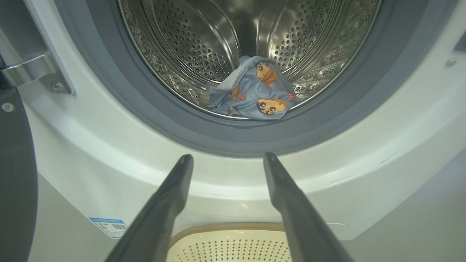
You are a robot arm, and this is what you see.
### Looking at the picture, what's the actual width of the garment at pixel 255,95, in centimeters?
Around 12.0 centimeters, I'd say.

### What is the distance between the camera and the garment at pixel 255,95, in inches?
About 10.8 inches.

